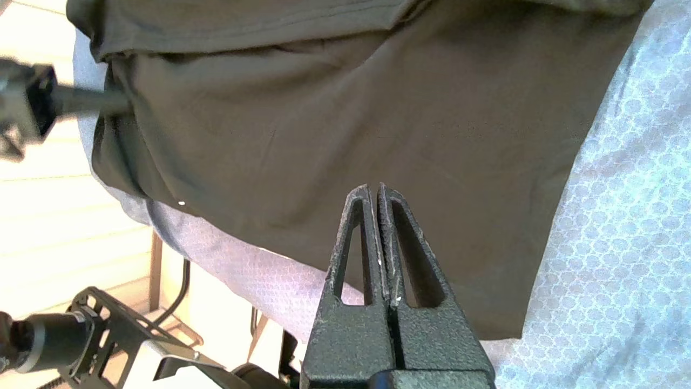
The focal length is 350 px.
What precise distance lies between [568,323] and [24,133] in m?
0.46

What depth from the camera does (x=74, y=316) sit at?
56.1cm

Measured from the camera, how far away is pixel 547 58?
17.8cm

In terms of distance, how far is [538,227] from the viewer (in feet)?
0.64

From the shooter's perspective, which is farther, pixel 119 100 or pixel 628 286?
pixel 119 100

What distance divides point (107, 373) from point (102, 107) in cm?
43.4

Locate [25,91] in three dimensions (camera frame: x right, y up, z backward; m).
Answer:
(-0.284, 0.092, -0.305)

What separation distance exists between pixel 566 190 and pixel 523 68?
0.07m

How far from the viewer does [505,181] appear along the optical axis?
198 millimetres

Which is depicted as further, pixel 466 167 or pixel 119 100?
pixel 119 100

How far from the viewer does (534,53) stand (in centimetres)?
18.0

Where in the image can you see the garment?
(351, 108)

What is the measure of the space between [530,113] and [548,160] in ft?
0.09

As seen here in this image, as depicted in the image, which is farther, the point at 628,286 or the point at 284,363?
the point at 284,363

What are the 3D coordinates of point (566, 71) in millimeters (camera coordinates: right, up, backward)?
(111, 63, -176)

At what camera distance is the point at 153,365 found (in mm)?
500

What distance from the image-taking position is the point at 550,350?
198mm

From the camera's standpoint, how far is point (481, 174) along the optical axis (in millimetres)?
203
